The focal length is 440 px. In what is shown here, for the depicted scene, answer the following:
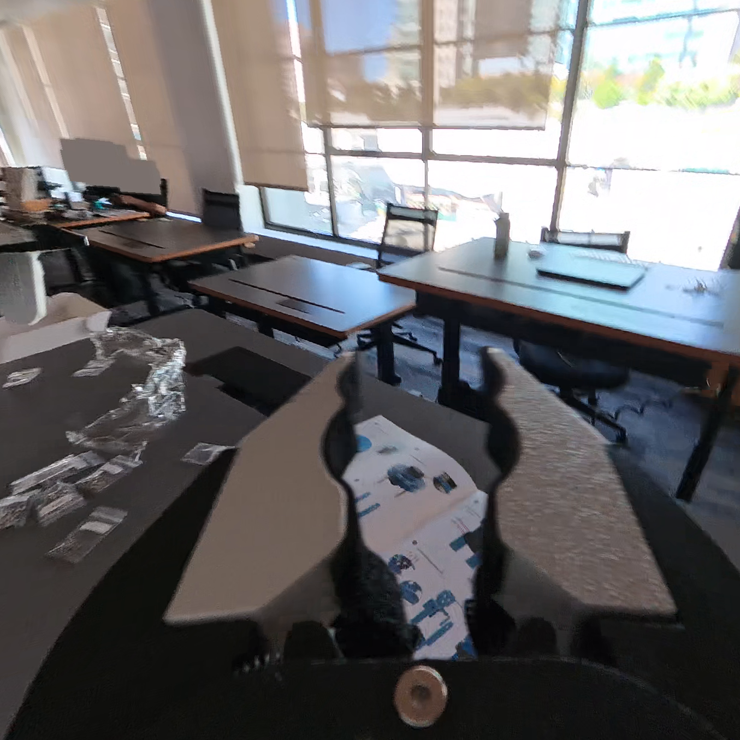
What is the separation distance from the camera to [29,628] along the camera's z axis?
0.410 m

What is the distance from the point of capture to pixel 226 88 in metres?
5.029

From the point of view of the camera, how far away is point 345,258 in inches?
183.28

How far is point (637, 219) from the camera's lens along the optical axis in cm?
291.7

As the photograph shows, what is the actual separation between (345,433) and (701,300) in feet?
4.834

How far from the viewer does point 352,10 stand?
3.817 m

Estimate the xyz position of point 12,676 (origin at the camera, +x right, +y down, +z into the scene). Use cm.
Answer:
(-27.2, 24.1, 37.5)

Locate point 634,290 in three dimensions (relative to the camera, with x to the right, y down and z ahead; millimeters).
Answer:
(843, -249, 1292)

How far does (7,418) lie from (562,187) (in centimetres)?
343.3

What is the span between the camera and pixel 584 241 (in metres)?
2.119

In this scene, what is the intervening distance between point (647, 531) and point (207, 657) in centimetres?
6.9

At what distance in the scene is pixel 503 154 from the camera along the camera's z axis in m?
3.401

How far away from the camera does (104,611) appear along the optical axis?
67 millimetres

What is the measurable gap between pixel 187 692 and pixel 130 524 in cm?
52.2

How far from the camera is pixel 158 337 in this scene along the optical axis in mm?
957

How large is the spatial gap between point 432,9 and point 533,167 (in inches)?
53.84

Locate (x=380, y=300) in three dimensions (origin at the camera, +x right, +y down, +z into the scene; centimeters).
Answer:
(8.4, -34.2, 225.0)
